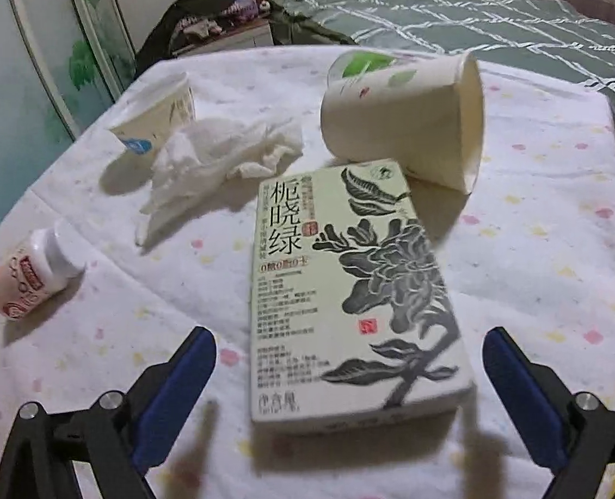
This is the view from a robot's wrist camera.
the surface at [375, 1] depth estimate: 51.3 in
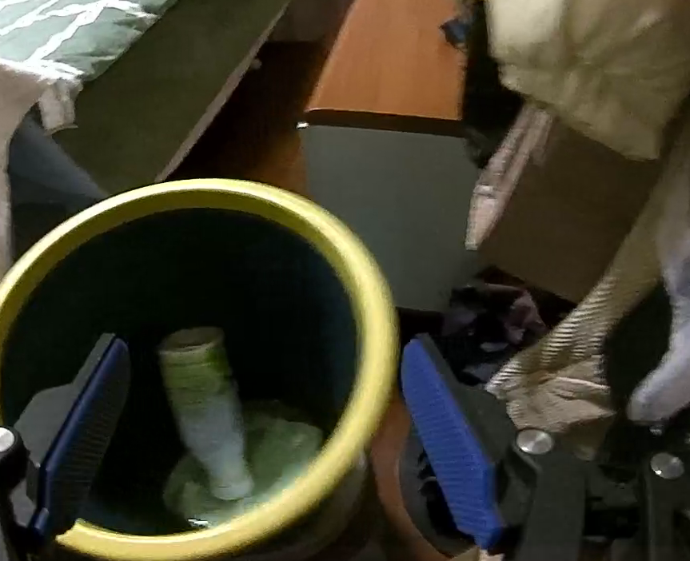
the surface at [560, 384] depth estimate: 12.8 in
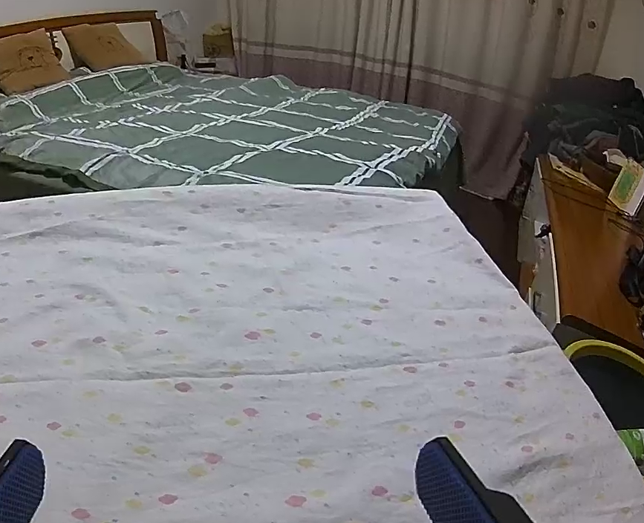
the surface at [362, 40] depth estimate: 118.0 in
